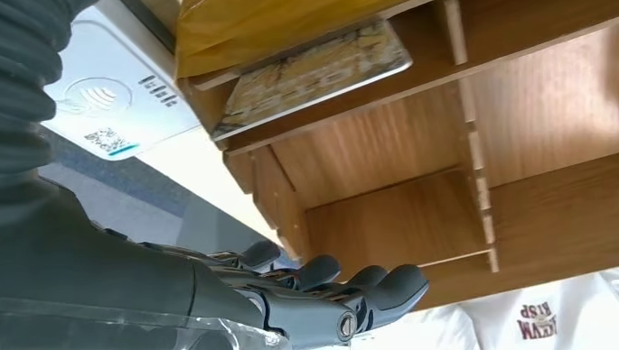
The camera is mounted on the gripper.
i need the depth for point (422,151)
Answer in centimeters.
Around 22.6 centimeters
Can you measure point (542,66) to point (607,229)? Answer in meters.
Around 0.099 meters
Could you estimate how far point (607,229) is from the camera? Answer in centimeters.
Around 21.2 centimeters
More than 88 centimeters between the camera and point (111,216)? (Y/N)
Y
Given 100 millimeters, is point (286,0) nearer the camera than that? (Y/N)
N
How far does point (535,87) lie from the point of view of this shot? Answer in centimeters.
Around 20.3 centimeters
